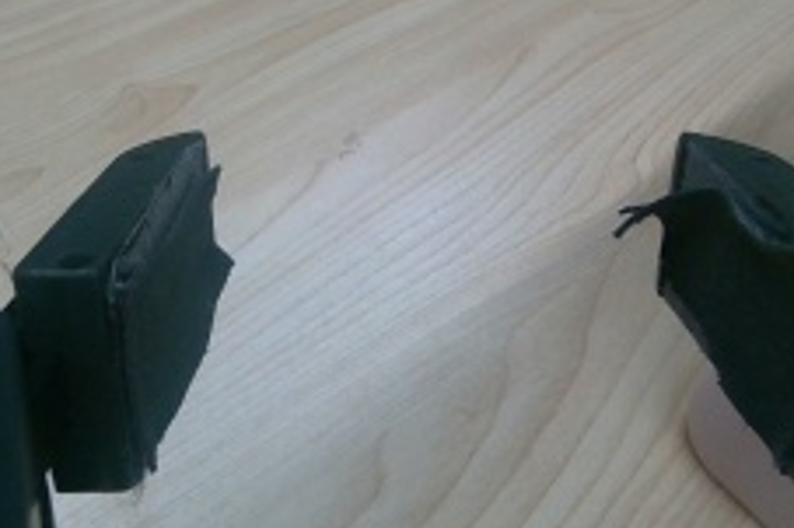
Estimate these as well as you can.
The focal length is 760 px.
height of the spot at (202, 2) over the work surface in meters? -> Its height is 0.000 m.
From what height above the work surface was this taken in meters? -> The camera is at 0.224 m.
